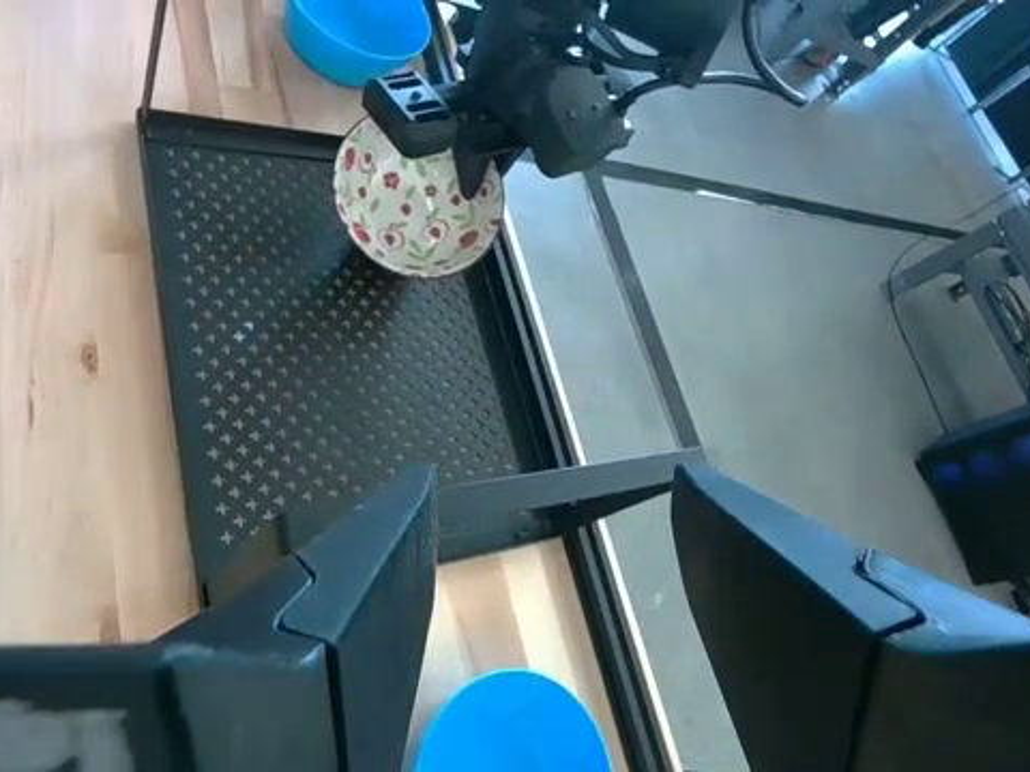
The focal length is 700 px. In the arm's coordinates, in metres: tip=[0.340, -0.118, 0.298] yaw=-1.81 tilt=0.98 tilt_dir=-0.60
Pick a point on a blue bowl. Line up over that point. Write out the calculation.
Blue bowl: at (516, 725)
Going straight down, the gripper lands at: (240, 698)
Gap right in the picture ≈ 0.147 m
Gap up in the picture ≈ -0.007 m
Picture right, in the arm's axes = (cos(yaw), sin(yaw)) = (cos(-1.81), sin(-1.81)) = (-0.237, -0.972)
Picture up, in the arm's axes = (-sin(yaw), cos(yaw)) = (0.972, -0.237)
Move = gap right × picture right + gap up × picture up = 0.147 × (-0.237, -0.972) + (-0.007) × (0.972, -0.237) = (-0.042, -0.141) m
Goal = tip + move = (0.340, -0.118) + (-0.042, -0.141) = (0.298, -0.259) m
Distance to move = √((-0.042)² + (-0.141)²) = 0.147 m
Lined up before moving (within 0.02 m)? 0.147 ≥ 0.02, so no
